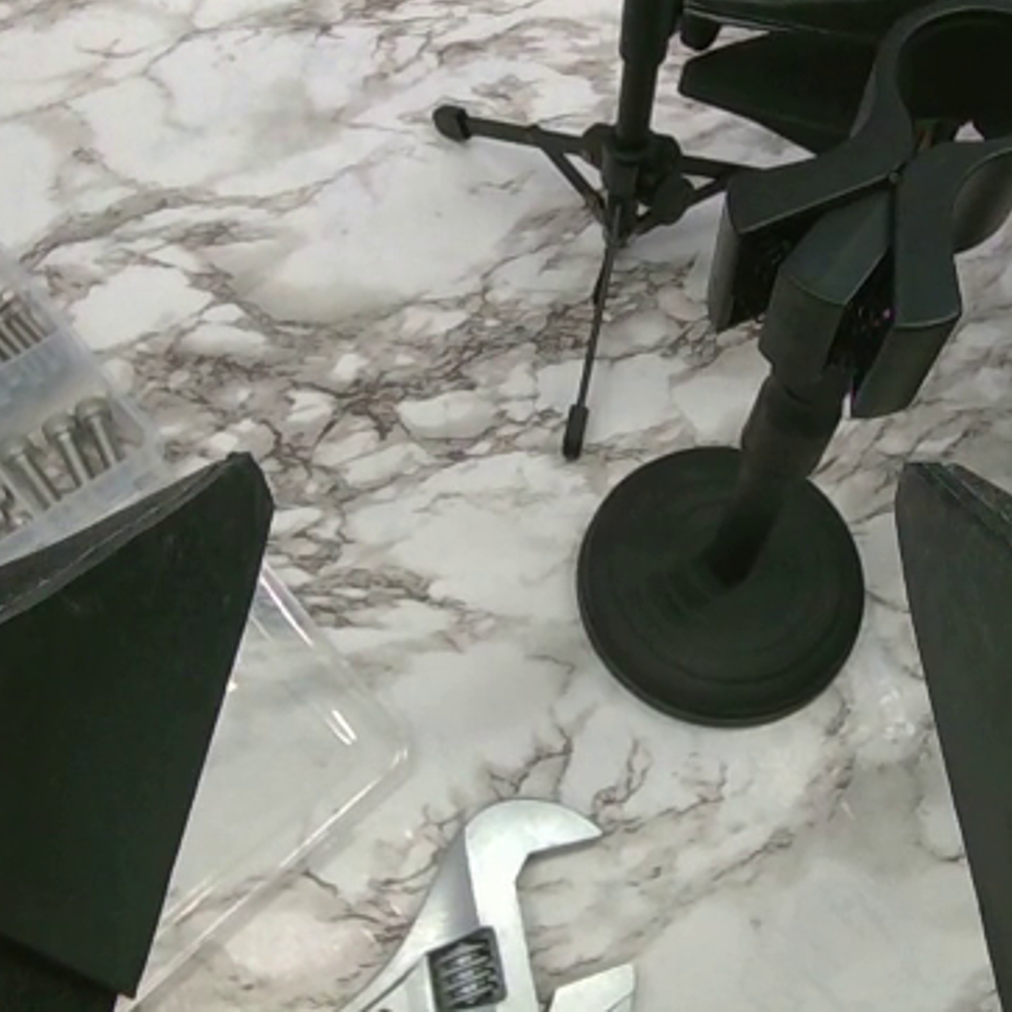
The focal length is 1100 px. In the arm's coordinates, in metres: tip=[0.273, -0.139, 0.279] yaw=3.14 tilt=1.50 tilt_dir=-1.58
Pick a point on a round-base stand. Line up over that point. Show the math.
Round-base stand: pixel (723, 656)
Spot straight below the gripper: (534, 867)
Gap right in the picture ≈ 0.064 m
Gap up in the picture ≈ 0.069 m
Picture right, in the arm's axes = (cos(yaw), sin(yaw)) = (cos(3.14), sin(3.14)) = (-1.000, 0.002)
Picture up, in the arm's axes = (-sin(yaw), cos(yaw)) = (-0.002, -1.000)
Move = gap right · picture right + gap up · picture up = 0.064 · (-1.000, 0.002) + 0.069 · (-0.002, -1.000) = (-0.064, -0.069) m
Goal = tip + move = (0.273, -0.139) + (-0.064, -0.069) = (0.209, -0.208) m
Distance to move = √((-0.064)² + (-0.069)²) = 0.094 m
Already lined up (within 0.02 m)? 0.094 ≥ 0.02, so no
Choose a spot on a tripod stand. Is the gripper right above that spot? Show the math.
Tripod stand: pixel (642, 190)
Spot straight below the gripper: (534, 867)
Gap right in the picture ≈ 0.030 m
Gap up in the picture ≈ 0.245 m
Picture right, in the arm's axes = (cos(yaw), sin(yaw)) = (cos(3.14), sin(3.14)) = (-1.000, 0.002)
Picture up, in the arm's axes = (-sin(yaw), cos(yaw)) = (-0.002, -1.000)
Move = gap right · picture right + gap up · picture up = 0.030 · (-1.000, 0.002) + 0.245 · (-0.002, -1.000) = (-0.030, -0.245) m
Goal = tip + move = (0.273, -0.139) + (-0.030, -0.245) = (0.243, -0.384) m
Distance to move = √((-0.030)² + (-0.245)²) = 0.247 m
Lined up (within 0.02 m)? 0.247 ≥ 0.02, so no
